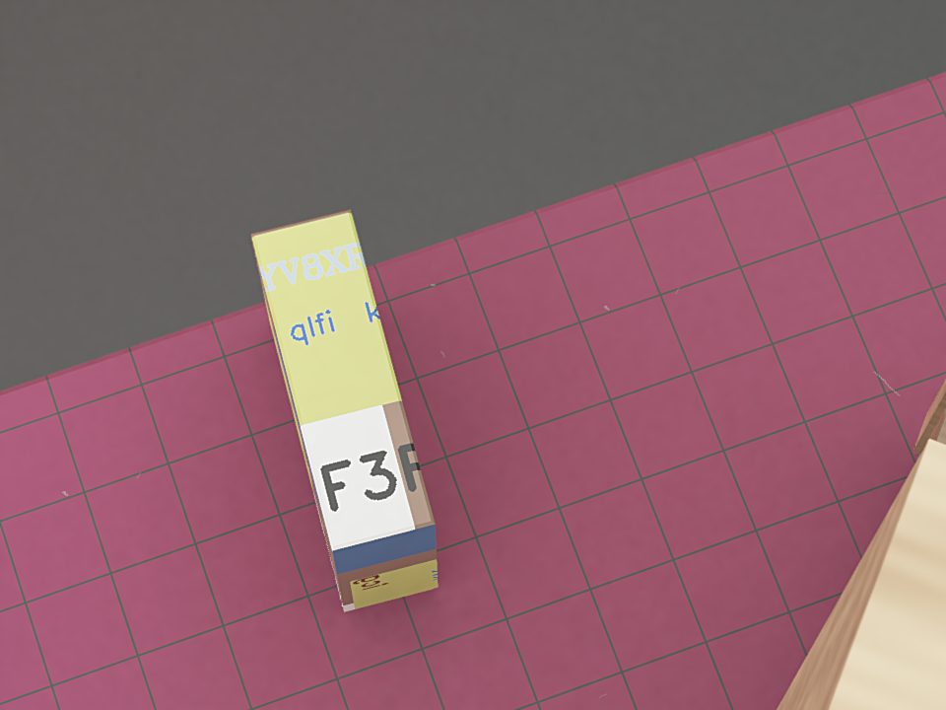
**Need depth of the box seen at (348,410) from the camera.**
The camera is 2.3 feet from the box seen at (348,410).

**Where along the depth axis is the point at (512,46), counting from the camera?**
Roughly 6.0 feet.

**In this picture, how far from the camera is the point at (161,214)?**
Approximately 5.9 feet.

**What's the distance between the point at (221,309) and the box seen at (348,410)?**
Looks like 3.6 feet.

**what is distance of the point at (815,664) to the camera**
Around 1.2 feet.

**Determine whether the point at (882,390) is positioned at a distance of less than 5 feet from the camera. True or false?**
true

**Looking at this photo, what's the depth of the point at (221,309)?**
It's roughly 5.8 feet from the lens.

